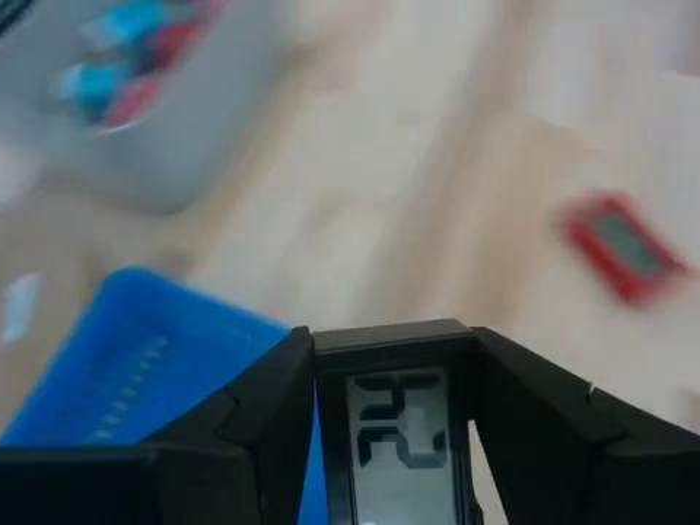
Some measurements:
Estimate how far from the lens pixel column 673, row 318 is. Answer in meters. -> 0.254 meters
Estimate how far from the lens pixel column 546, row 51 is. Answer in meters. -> 0.349 meters
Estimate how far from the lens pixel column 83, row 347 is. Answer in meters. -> 0.206 meters
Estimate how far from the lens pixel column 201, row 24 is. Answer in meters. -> 0.335 meters
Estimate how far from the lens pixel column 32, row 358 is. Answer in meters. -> 0.221 meters
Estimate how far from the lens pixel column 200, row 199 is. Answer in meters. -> 0.299 meters
